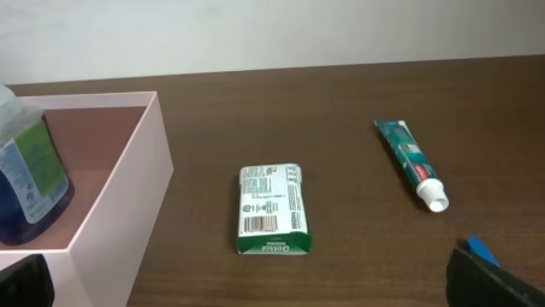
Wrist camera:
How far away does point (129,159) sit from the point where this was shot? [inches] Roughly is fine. ~11 inches
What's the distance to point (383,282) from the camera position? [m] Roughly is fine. ~0.29 meters
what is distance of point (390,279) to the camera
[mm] ~294 millimeters
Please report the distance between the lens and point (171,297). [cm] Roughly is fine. ~28 centimeters
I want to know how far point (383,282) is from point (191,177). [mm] ~204 millimeters
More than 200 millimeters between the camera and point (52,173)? Yes
